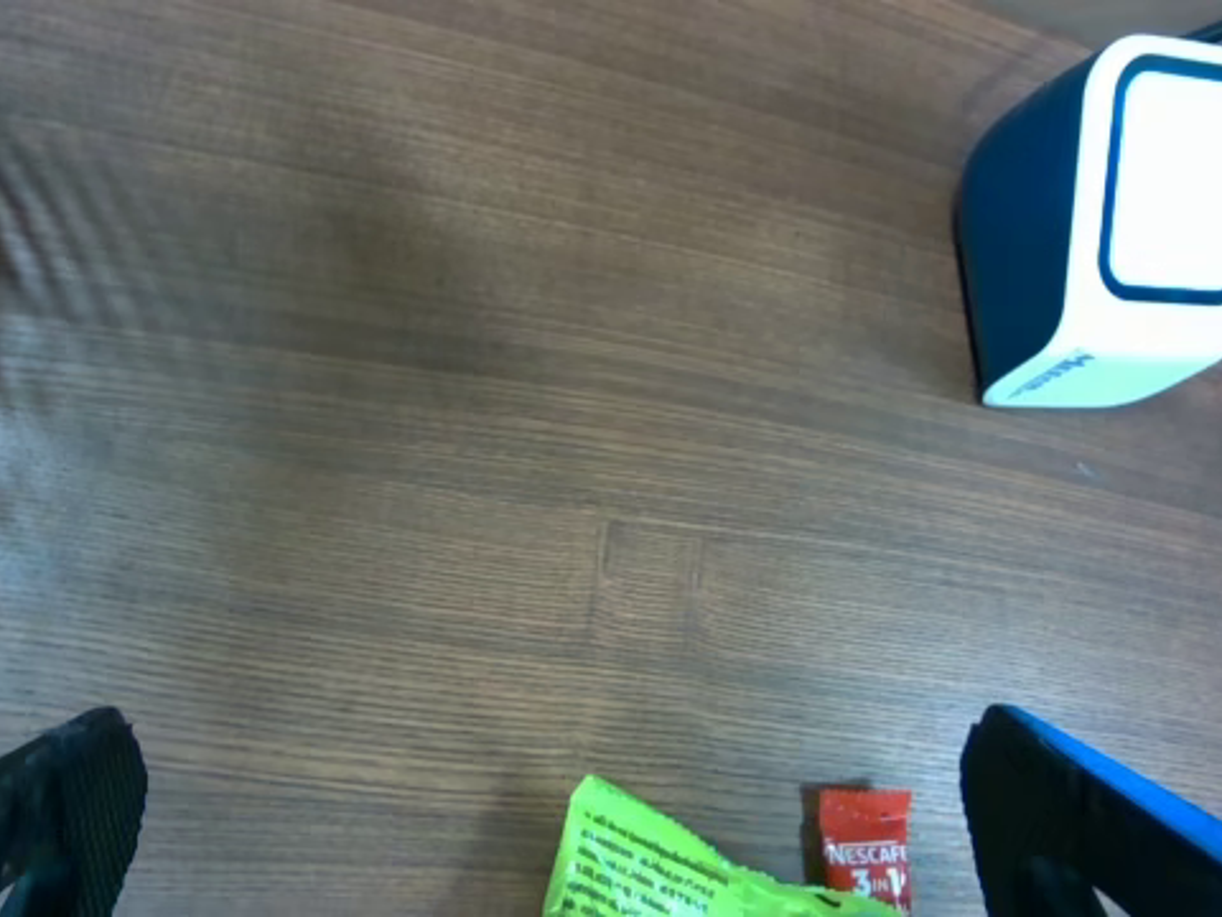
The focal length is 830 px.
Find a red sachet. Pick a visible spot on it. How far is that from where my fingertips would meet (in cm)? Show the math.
Where the fingertips would meet: at (550, 753), depth: about 9.5 cm
Red sachet: at (864, 813), depth: about 29.0 cm
Ahead = object depth - fingertip depth = 29.0 - 9.5 = 19.5 cm
Right of the fingertips: about 10.9 cm
Down from the fingertips: about 9.1 cm
Straight-line distance = sqrt(ahead^2 + right^2 + down^2) = sqrt(19.5^2 + 10.9^2 + 9.1^2) = 24.1 cm
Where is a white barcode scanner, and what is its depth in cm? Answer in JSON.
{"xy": [1111, 199], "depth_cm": 29.1}
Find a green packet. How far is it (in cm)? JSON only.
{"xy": [637, 867], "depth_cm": 24.6}
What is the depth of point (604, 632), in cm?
28.7
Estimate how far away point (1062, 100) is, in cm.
29.8
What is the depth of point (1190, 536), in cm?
36.2
